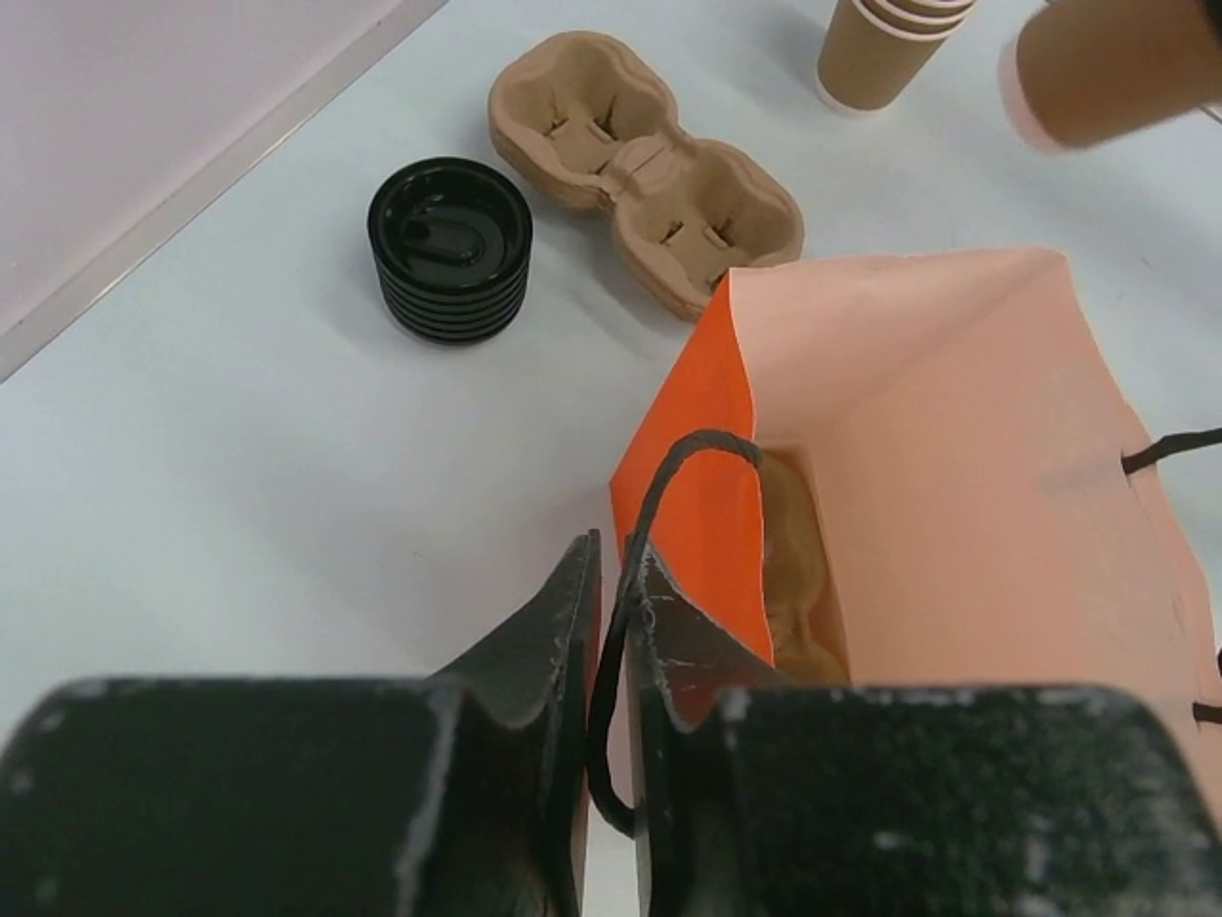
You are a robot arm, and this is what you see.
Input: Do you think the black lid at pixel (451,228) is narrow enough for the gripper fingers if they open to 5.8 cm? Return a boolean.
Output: False
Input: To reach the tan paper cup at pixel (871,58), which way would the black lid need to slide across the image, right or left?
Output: right
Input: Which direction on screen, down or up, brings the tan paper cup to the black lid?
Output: down
